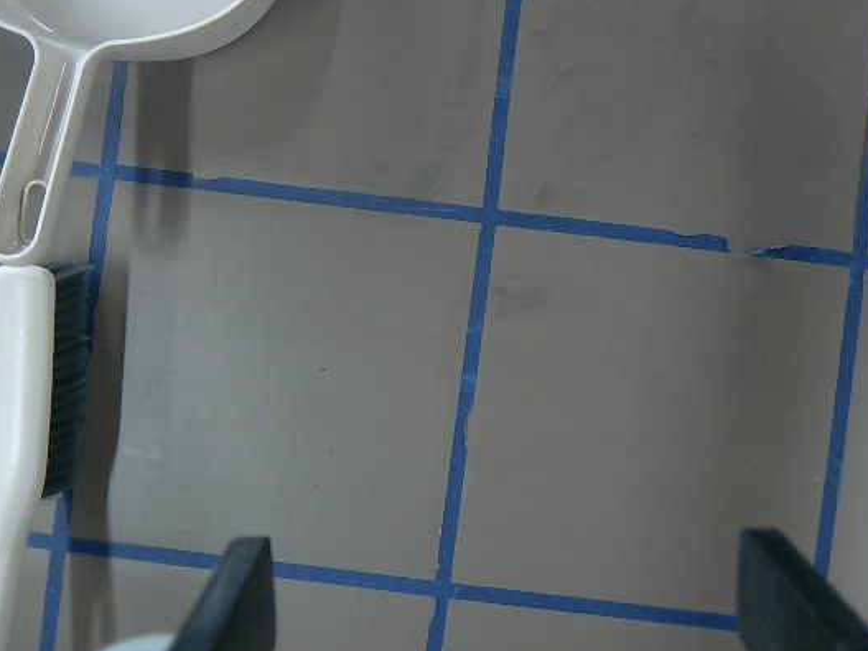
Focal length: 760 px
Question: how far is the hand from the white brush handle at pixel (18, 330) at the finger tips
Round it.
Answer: Approx. 15 in

